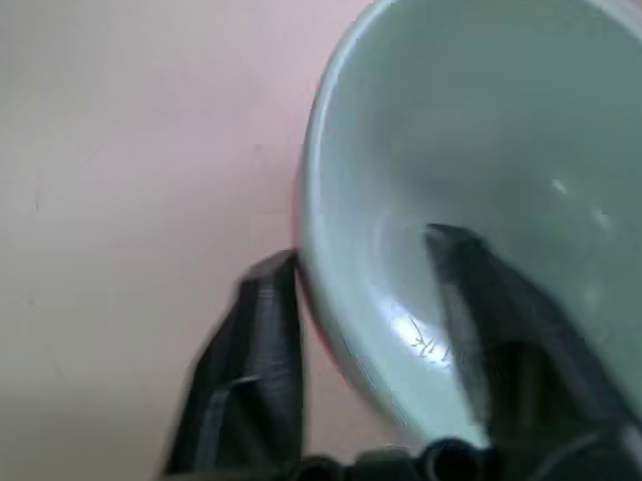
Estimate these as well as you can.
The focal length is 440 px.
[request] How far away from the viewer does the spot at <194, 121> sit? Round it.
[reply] About 15 centimeters.
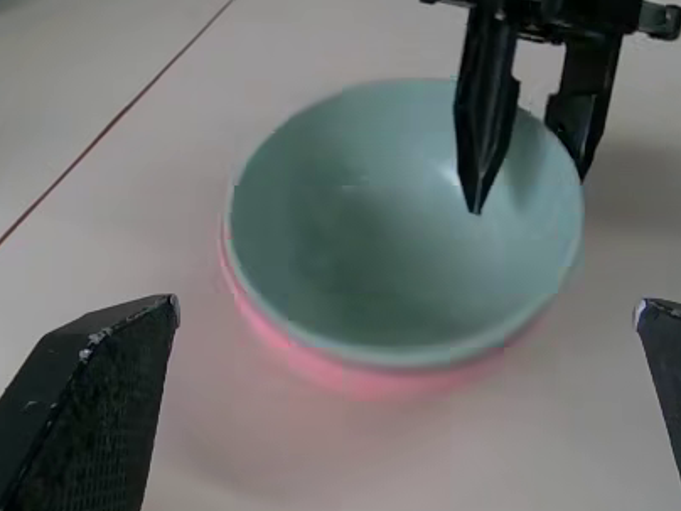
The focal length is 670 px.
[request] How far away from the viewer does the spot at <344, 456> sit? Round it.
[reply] About 23 centimeters.
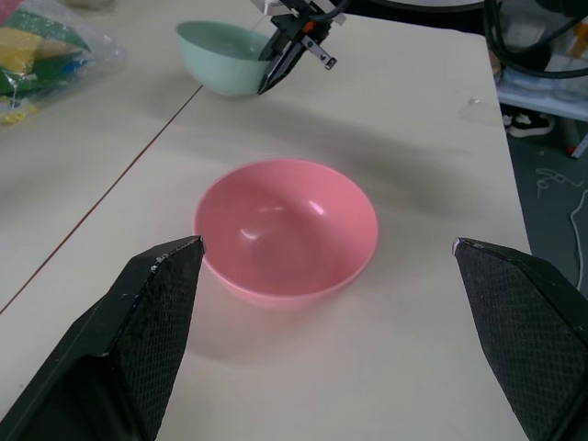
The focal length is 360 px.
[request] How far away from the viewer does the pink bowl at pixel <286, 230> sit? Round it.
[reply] About 29 centimeters.
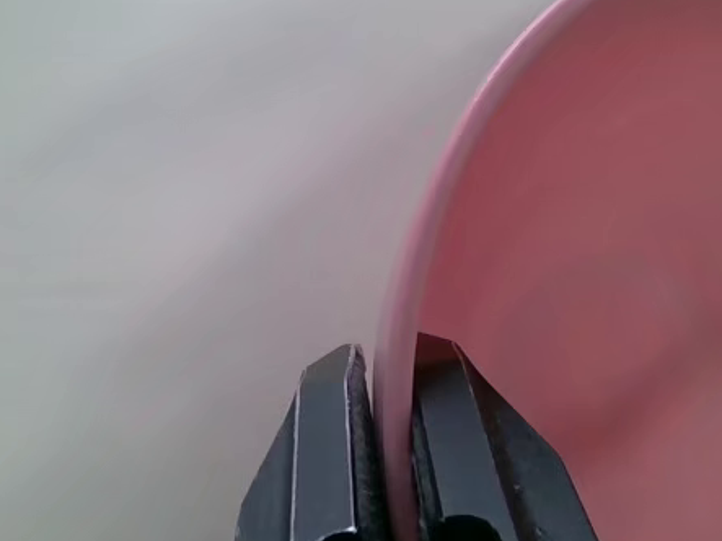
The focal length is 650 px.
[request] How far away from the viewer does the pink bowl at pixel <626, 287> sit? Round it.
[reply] About 13 centimeters.
